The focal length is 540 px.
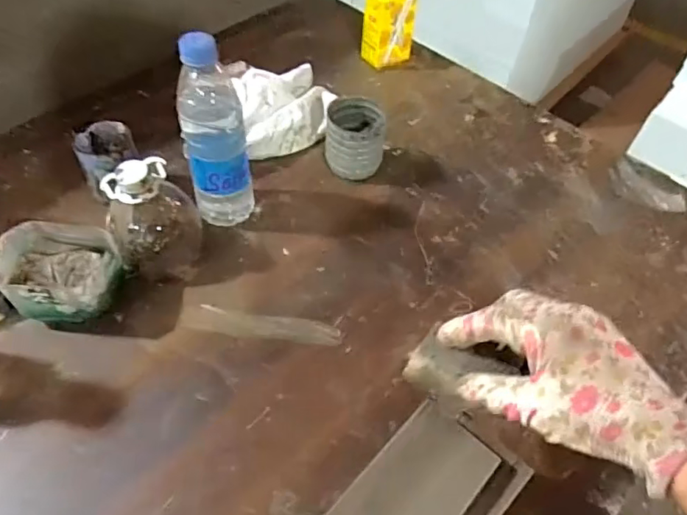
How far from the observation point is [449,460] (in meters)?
0.355

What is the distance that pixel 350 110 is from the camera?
2.103ft

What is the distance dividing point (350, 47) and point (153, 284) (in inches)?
19.04

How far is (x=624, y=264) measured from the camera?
0.612 m

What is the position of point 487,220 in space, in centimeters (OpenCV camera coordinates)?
(17.0, -4.4, 63.8)

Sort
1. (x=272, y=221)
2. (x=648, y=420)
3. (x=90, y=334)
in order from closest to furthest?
(x=648, y=420), (x=90, y=334), (x=272, y=221)

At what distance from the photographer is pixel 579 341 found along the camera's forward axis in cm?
29.6

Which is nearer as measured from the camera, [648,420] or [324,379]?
[648,420]

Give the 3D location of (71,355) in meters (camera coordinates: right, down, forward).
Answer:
(-0.256, 0.092, 0.509)

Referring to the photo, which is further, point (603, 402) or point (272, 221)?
point (272, 221)

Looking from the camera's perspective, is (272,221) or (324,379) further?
(272,221)

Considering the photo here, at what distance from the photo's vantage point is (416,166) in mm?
687

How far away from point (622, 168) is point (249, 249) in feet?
1.597

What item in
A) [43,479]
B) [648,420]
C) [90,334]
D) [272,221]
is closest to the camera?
[648,420]

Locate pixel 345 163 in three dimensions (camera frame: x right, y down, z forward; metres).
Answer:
(0.003, -0.111, 0.640)

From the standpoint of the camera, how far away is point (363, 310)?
55.6 centimetres

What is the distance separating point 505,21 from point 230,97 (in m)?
1.086

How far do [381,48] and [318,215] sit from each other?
0.982 feet

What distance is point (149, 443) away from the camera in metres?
0.472

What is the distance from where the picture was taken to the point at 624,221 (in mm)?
649

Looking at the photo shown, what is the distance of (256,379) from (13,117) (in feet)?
1.539

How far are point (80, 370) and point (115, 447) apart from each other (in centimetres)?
8.3

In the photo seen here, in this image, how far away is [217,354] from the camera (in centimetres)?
52.0
